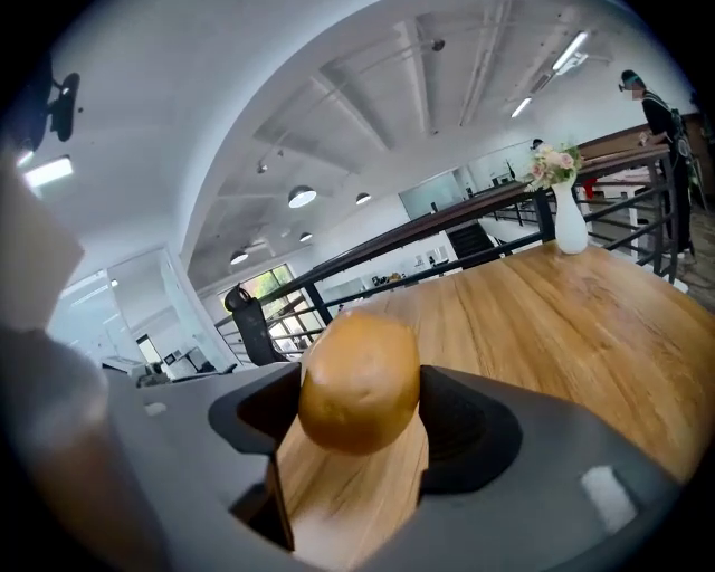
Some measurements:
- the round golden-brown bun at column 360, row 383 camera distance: 7 cm
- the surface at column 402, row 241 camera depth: 72 cm
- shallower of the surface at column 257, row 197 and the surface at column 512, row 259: the surface at column 512, row 259
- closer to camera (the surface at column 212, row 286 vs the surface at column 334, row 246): the surface at column 212, row 286
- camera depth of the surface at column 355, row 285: 673 cm
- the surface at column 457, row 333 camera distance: 32 cm
